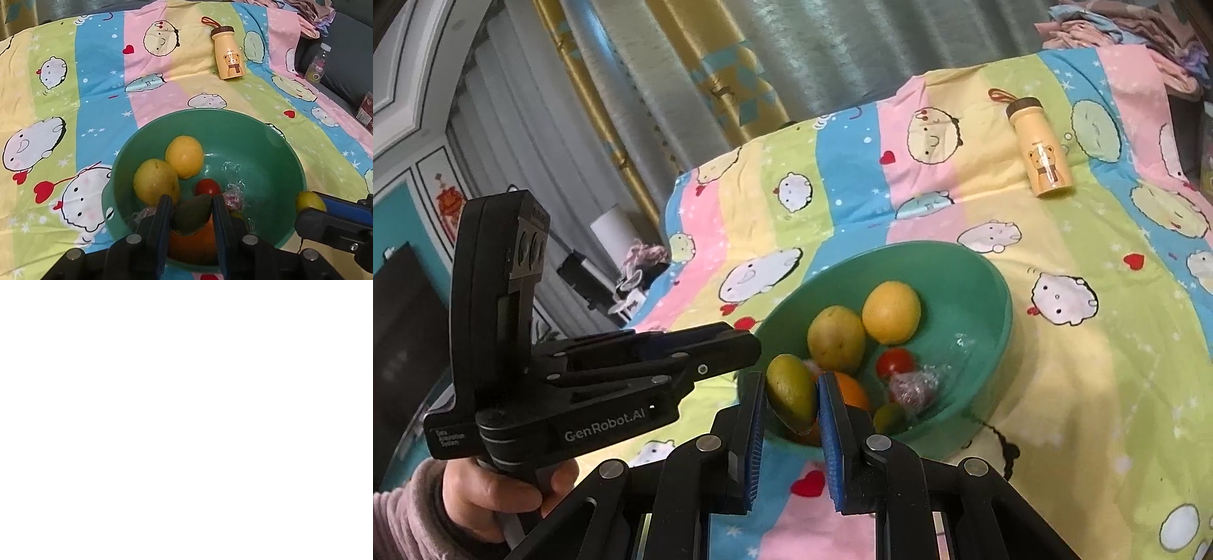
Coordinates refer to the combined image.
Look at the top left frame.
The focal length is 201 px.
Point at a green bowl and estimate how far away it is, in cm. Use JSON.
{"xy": [259, 140], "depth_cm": 25.3}
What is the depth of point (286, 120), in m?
0.393
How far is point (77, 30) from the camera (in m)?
0.353
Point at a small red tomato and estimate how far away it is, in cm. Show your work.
Pixel: (207, 188)
Opposite edges: (194, 187), (219, 186)
Apparent span = √((219 - 194)² + (187 - 186)²) = 25 px
True span ≈ 3.1 cm
Depth = focal length × true span / apparent span = 201 × 3.1 / 25 = 24.9 cm
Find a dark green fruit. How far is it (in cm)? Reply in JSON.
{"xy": [192, 214], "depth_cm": 10.9}
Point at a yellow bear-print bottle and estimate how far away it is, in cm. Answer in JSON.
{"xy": [227, 57], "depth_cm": 45.1}
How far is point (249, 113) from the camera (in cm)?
39.1
